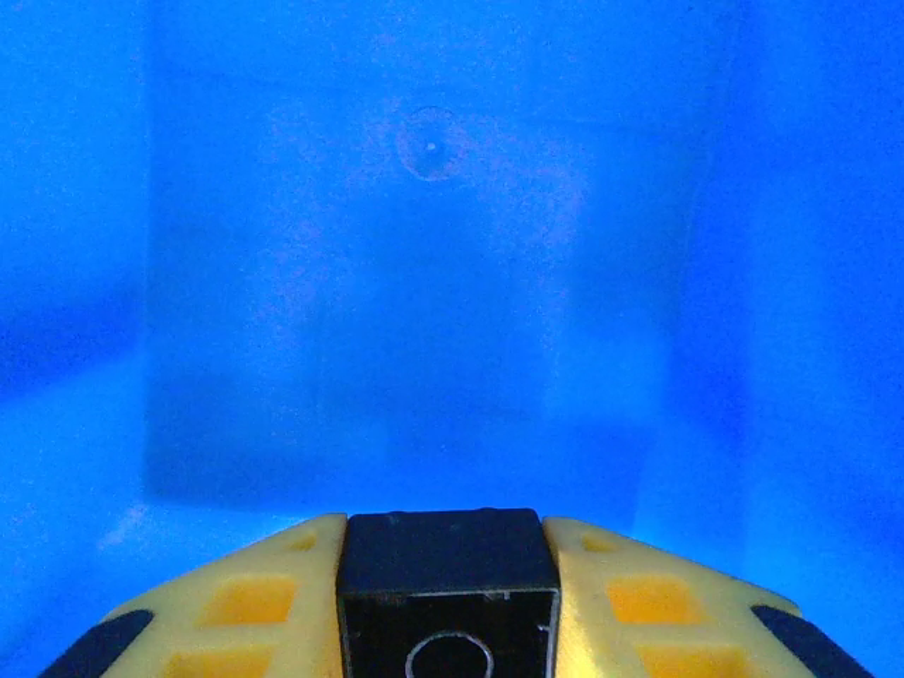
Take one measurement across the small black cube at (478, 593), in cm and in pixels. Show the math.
Physical size ≈ 2.8 cm
Endpoints: (336, 593), (560, 593)
Apparent size = 560 - 336 = 224 px
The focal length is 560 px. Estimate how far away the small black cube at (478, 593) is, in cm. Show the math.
Distance from the camera = focal length · physical size / apparent size = 560 · 2.8 / 224 = 7.0 cm
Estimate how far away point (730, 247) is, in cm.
11.5
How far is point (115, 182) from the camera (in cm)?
11.0
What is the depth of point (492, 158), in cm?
12.3
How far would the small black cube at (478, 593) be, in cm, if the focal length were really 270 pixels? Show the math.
Distance from the camera = focal length · physical size / apparent size = 270 · 2.8 / 224 = 3.4 cm
